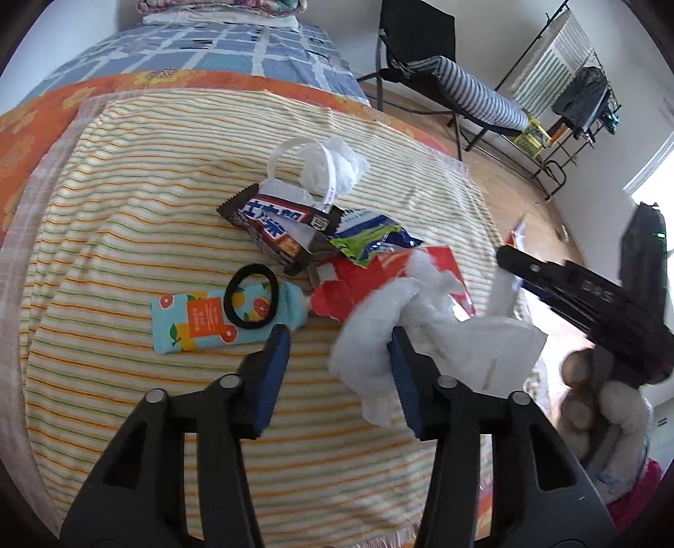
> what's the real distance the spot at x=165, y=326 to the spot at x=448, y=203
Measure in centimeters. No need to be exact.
35 centimetres
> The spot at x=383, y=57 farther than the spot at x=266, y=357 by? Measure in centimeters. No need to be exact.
84 centimetres
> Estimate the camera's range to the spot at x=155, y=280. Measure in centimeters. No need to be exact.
14 centimetres
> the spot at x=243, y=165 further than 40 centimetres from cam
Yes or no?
No
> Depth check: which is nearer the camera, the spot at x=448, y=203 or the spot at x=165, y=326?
The spot at x=165, y=326
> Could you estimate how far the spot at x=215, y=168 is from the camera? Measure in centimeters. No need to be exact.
20 centimetres
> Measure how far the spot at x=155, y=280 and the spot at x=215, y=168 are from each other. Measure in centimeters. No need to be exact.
11 centimetres
